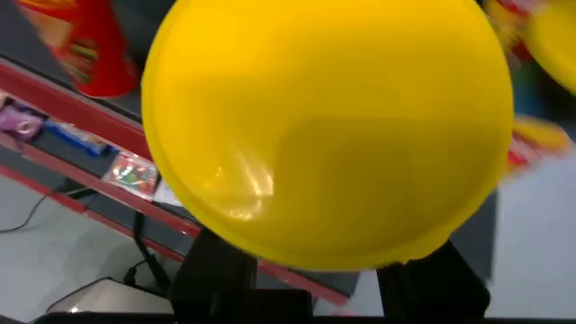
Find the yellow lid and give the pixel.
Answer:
(324, 126)

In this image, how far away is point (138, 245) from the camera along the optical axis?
3.353ft

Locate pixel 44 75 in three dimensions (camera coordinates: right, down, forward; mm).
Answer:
(-257, -99, 318)

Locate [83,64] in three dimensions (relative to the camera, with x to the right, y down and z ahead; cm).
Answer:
(-17.5, -9.0, 25.8)

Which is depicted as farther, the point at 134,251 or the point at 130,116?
the point at 134,251

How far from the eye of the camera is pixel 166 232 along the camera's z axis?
1.042 m

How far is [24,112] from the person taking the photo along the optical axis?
747 mm

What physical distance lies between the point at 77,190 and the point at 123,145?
90.3 cm

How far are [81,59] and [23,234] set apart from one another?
1.190 metres

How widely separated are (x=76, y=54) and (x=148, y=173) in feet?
1.574

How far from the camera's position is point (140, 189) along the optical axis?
0.687 metres

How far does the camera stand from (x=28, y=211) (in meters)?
1.115

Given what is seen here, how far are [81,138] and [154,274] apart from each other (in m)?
0.552

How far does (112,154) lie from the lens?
720 mm

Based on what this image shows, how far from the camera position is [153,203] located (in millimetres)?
689

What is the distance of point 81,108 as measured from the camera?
308 millimetres

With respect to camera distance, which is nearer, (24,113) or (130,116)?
(130,116)

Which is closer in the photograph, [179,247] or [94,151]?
[94,151]
